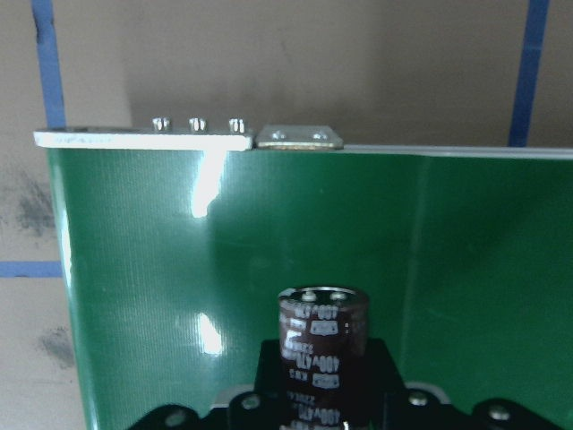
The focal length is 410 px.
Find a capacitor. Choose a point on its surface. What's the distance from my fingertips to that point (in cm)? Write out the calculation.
Where the fingertips would meet: at (321, 365), depth: about 16.0 cm
Capacitor: at (323, 320), depth: about 13.1 cm
Ahead = object depth - fingertip depth = 13.1 - 16.0 = -2.9 cm
Right of the fingertips: about -0.1 cm
Down from the fingertips: about -2.5 cm
Distance = sqrt(ahead^2 + right^2 + down^2) = sqrt((-2.9)^2 + (-0.1)^2 + (-2.5)^2) = 3.8 cm
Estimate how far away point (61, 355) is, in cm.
25.8
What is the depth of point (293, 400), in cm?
13.1
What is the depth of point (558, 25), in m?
0.203
